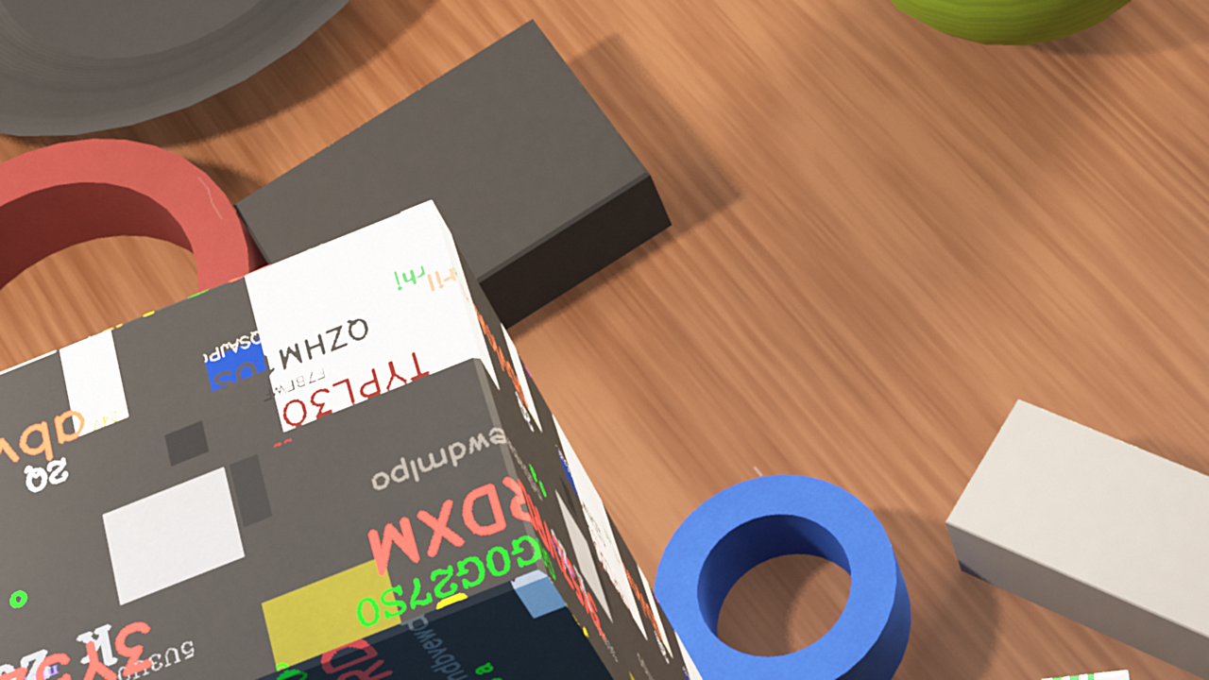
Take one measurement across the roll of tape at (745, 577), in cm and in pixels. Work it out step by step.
Physical size ~ 5.1 cm
Edge pixels: (655, 577), (902, 577)
Size in the image = 902 - 655 = 247 px
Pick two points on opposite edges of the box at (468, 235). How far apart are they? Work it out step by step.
Physical size ~ 6.1 cm
Edge pixels: (389, 107), (522, 320)
Size in the image = sqrt((522 - 389)**2 + (320 - 107)**2) = 251 px
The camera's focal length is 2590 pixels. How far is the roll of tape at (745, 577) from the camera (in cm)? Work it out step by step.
Distance from the camera = focal length * physical size / size in the image = 2590 * 5.1 / 247 = 53.5 cm
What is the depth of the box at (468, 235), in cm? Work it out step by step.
Distance from the camera = focal length * physical size / size in the image = 2590 * 6.1 / 251 = 62.9 cm
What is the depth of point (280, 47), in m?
0.630
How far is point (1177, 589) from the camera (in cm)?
49.9
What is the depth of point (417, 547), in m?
0.304
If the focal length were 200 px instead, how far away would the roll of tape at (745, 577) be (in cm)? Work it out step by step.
Distance from the camera = focal length * physical size / size in the image = 200 * 5.1 / 247 = 4.1 cm
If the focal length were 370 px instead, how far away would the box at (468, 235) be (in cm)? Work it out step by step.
Distance from the camera = focal length * physical size / size in the image = 370 * 6.1 / 251 = 9.0 cm
